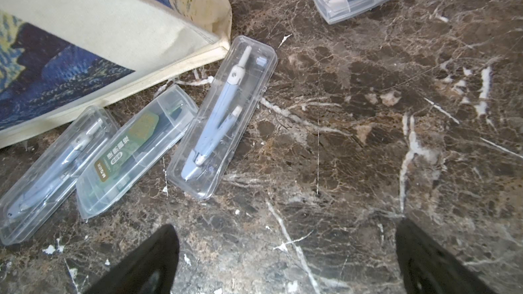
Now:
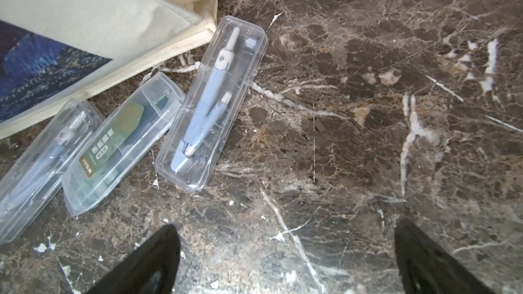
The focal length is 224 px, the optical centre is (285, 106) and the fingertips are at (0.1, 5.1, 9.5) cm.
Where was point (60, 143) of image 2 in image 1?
[76, 148]
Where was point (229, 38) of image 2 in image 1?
[241, 56]
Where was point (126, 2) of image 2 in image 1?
[157, 23]
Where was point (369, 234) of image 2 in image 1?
[369, 247]
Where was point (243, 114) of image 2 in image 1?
[251, 127]
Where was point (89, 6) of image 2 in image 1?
[125, 25]
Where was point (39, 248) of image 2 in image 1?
[48, 250]
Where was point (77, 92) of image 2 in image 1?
[96, 100]
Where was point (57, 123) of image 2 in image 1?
[74, 129]
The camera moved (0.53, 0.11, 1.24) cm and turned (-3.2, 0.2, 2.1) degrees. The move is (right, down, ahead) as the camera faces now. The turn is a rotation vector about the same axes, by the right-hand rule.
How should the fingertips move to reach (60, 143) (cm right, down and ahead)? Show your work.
Match in image 1: (76, 148)
Lens distortion: small
With the camera's turn undone = (76, 148) rotated by (3.2, -0.2, -2.1) degrees = (78, 143)
Shift in x = 78 − 60 = 18 px
Pixels from centre = 78 − 285 = -207 px
Depth = (focal length × move right − pixels from centre × move ahead) ÷ shift = (224 × 0.53 − (-207) × 1.24) ÷ 18 = (118.72 − (-256.68)) ÷ 18 = 375.4 ÷ 18 = 20.9 cm
Right of the camera ≈ -21.1 cm
Down from the camera ≈ 3.2 cm
Offset = (right, down, depth) − fingertips = (-21.1, 3.2, 20.9) − (0.1, 5.1, 9.5) = (-21.2, -1.9, 11.4) cm
If I closed now, would that point be between the fingertips? no
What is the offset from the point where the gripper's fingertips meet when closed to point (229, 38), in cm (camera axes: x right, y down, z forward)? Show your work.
Match in image 1: (241, 56)
Lens distortion: small, but non-square pixels can throw off triangulation
Estimated depth ≈ 19.3 cm
Right of the camera ≈ -4.8 cm
Down from the camera ≈ -5.5 cm
Offset = (right, down, depth) − fingertips = (-4.8, -5.5, 19.3) − (0.1, 5.1, 9.5) = (-4.9, -10.6, 9.8) cm
If I closed now, would that point be between the fingertips? no
